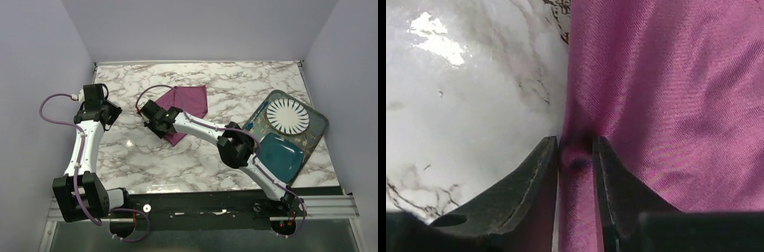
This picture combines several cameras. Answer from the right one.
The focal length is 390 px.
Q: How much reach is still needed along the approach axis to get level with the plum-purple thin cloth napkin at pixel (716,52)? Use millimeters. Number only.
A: 23
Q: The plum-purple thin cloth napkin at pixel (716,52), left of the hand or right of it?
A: right
